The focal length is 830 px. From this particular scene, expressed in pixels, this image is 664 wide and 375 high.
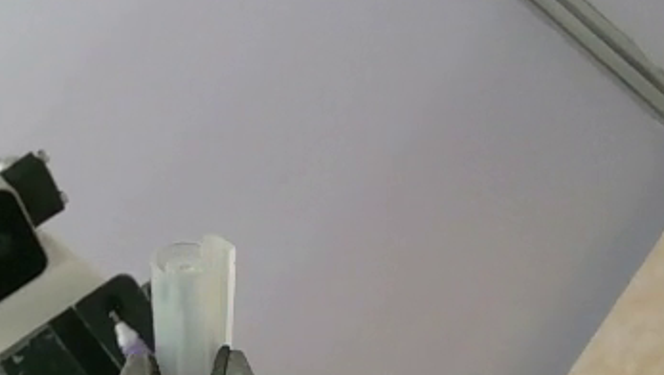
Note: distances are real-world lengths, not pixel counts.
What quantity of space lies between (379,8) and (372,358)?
37.5 cm

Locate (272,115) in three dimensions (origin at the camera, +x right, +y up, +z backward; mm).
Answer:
(-65, 74, -874)

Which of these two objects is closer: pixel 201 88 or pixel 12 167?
pixel 12 167

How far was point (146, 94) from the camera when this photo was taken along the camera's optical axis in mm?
839

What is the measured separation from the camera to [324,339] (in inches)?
33.70

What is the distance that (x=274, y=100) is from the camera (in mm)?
877

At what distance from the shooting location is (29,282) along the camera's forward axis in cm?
27.0

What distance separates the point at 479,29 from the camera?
0.955 m

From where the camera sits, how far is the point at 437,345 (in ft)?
2.919

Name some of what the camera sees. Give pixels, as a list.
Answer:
- clear cap (192, 289)

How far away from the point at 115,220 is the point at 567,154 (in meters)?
0.502

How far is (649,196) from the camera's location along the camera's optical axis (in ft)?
3.232

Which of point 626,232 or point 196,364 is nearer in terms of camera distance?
point 196,364

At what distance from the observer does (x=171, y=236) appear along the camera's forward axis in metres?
0.826

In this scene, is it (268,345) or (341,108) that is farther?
(341,108)

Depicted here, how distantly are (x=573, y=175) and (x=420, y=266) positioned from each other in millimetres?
208

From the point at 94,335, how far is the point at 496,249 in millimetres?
720

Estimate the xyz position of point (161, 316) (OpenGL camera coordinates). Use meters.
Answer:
(-0.028, -0.021, -0.132)
